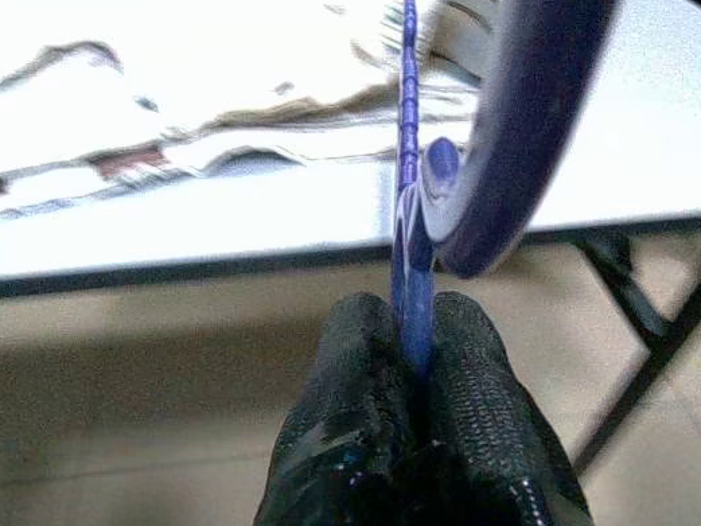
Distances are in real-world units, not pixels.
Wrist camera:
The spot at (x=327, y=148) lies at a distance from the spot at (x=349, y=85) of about 6.3 centimetres.
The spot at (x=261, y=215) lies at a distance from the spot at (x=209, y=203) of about 2.9 centimetres.
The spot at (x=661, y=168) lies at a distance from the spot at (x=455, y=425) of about 31.6 centimetres.
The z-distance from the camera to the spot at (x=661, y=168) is 31.7 centimetres.
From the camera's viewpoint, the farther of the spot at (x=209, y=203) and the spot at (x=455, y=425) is the spot at (x=209, y=203).
